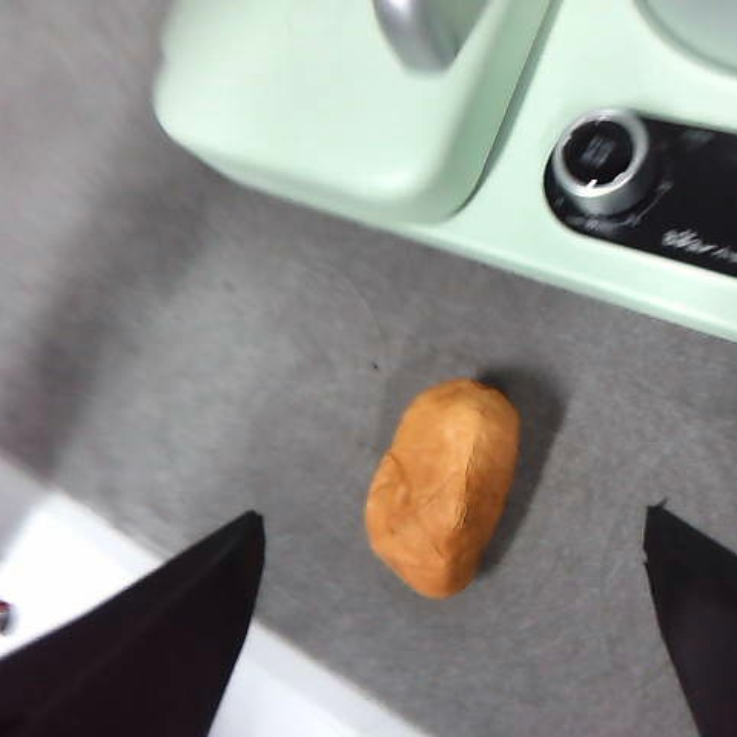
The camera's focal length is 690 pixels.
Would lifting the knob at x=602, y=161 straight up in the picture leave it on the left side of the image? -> no
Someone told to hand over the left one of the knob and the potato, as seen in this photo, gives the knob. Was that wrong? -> yes
